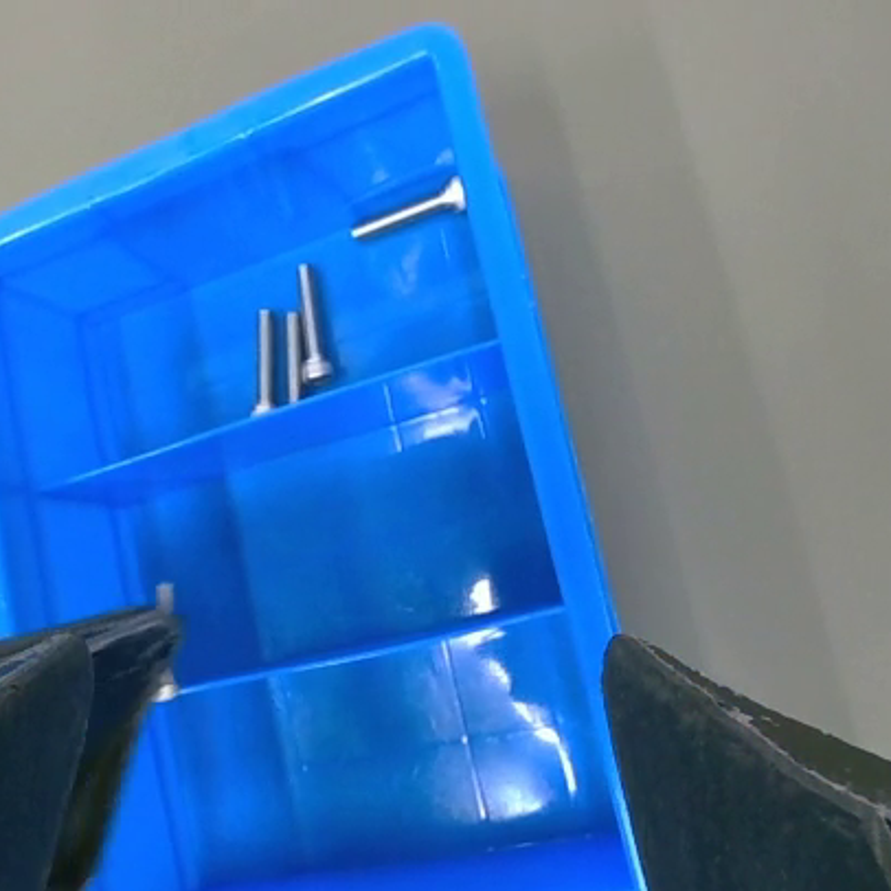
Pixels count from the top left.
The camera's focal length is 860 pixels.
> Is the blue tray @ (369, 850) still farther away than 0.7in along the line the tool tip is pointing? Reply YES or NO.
YES.
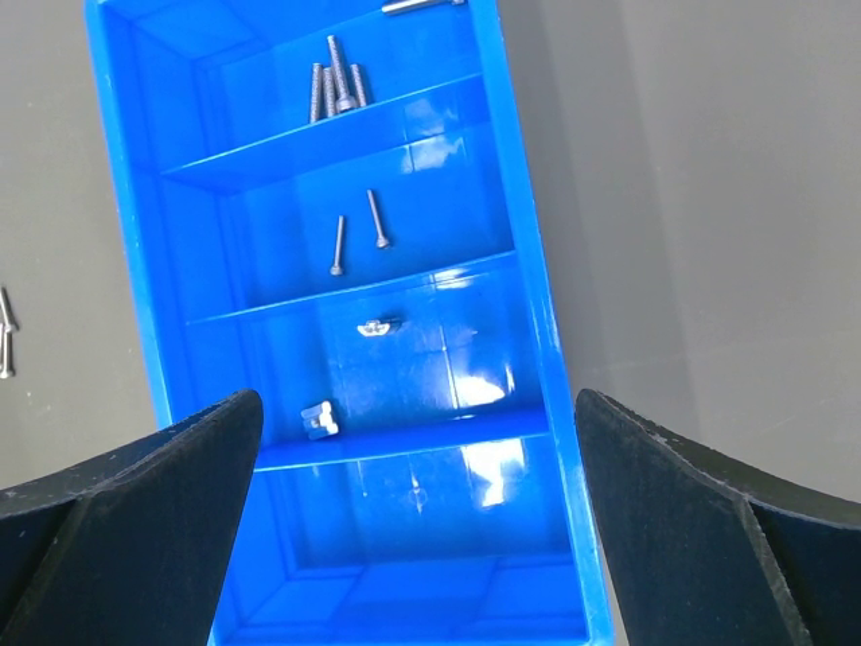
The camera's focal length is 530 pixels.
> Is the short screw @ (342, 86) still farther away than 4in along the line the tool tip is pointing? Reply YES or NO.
YES.
